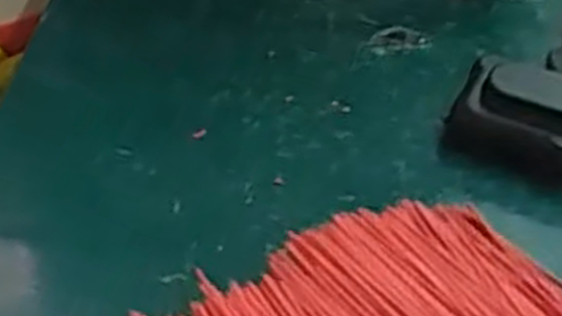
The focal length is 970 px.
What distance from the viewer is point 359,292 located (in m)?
0.337

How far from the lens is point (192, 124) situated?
0.454 meters

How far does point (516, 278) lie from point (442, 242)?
0.095ft

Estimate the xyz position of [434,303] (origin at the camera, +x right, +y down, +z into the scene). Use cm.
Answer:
(5.1, 4.9, 33.3)

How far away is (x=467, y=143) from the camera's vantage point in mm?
437

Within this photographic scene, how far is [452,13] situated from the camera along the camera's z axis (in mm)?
554

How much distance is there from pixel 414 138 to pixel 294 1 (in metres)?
0.145

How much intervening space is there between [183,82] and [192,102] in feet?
0.082

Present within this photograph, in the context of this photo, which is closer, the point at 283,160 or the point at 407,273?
the point at 407,273

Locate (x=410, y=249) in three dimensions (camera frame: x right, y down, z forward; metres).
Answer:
(0.047, 0.033, 0.359)

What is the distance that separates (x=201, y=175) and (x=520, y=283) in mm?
141

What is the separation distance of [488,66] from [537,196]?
0.064m

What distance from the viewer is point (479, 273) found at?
354mm

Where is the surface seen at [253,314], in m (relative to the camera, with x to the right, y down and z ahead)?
(-0.010, 0.054, 0.337)

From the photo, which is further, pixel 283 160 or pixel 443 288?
pixel 283 160

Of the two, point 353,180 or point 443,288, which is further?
point 353,180

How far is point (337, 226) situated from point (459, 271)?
0.046 m

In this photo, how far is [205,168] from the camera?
422mm

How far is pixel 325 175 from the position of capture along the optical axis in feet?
1.399

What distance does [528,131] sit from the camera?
429 millimetres

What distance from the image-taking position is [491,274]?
0.355 metres
